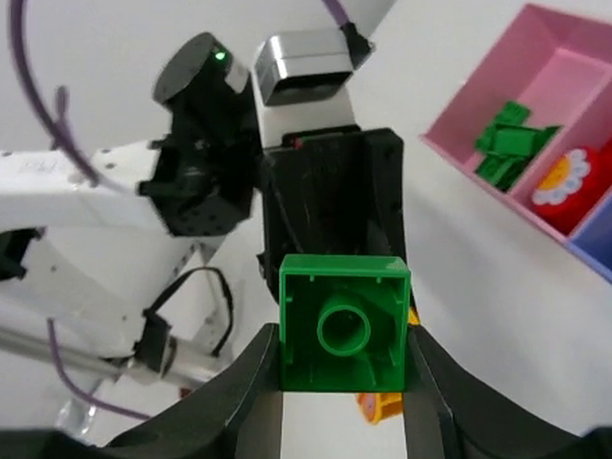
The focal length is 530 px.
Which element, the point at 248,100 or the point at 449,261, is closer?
the point at 248,100

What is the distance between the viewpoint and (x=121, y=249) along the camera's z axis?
1.05 meters

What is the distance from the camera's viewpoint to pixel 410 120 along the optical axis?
70.0cm

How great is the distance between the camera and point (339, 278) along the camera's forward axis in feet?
0.43

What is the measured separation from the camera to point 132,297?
1102mm

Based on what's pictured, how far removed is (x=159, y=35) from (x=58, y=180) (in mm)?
525

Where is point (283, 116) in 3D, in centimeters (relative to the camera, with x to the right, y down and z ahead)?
(-1.2, -6.3, 30.3)

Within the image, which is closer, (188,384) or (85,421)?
(188,384)

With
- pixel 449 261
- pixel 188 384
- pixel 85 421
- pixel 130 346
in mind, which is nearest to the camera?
pixel 449 261

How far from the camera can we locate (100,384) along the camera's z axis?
108.5 cm

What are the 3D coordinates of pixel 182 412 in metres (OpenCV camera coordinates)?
(-0.020, 0.029, 0.086)

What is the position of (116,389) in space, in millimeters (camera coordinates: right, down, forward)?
(-361, 307, 1032)

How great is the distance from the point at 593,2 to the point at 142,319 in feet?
2.12

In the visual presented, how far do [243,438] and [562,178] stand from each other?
0.40 meters

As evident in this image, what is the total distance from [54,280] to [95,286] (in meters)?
0.06

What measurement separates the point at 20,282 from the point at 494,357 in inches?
18.08

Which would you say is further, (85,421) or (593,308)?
(85,421)

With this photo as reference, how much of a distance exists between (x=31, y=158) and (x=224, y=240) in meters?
0.54

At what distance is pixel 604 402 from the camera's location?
0.36 meters

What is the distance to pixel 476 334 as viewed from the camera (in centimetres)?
47.1

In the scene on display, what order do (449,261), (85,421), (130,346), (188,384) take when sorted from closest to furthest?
(449,261) < (130,346) < (188,384) < (85,421)

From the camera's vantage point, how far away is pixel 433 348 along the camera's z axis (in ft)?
0.38

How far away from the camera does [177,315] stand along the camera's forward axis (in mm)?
975
